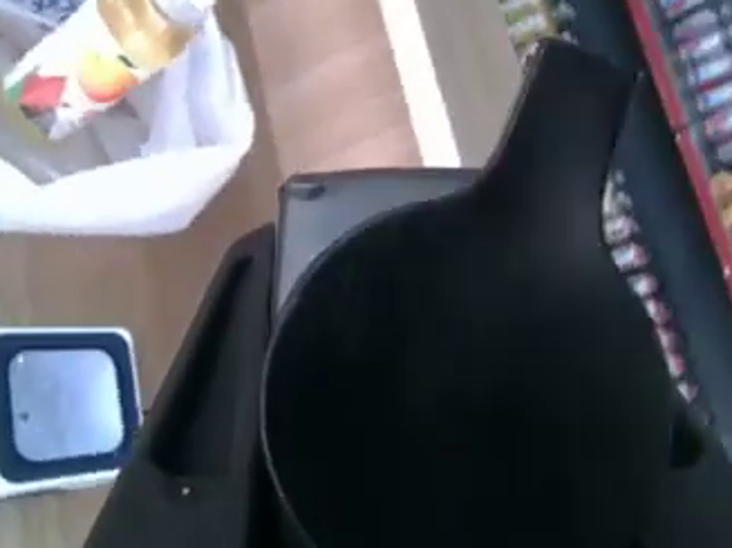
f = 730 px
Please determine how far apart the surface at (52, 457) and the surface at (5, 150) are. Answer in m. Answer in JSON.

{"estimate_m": 0.237}

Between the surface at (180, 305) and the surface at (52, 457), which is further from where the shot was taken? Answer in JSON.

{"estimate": "surface at (180, 305)"}

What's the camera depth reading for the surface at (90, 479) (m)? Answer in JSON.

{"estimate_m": 0.437}

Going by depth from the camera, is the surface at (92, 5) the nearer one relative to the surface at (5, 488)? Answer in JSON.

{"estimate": false}

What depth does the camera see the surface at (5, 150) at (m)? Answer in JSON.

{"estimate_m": 0.517}

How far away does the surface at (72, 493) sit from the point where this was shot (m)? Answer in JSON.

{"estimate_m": 0.442}

